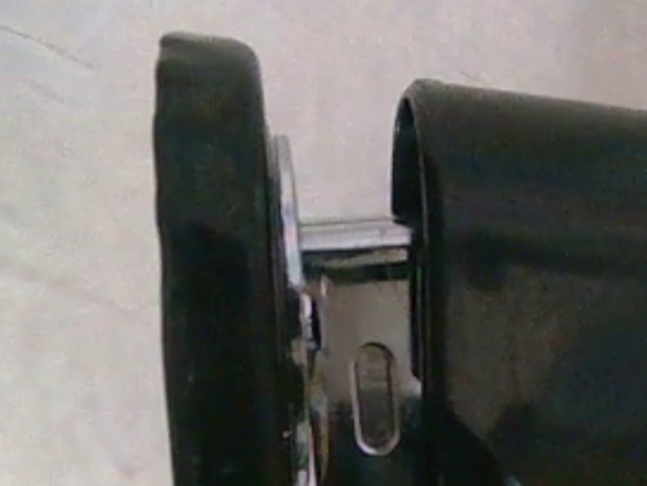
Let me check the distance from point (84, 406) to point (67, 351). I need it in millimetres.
9 mm.
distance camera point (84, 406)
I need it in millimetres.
149 mm.
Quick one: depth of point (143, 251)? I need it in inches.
5.8 in.
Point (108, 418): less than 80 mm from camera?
No.
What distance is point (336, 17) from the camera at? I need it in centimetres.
14.3 cm.
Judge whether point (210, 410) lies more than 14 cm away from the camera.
No.
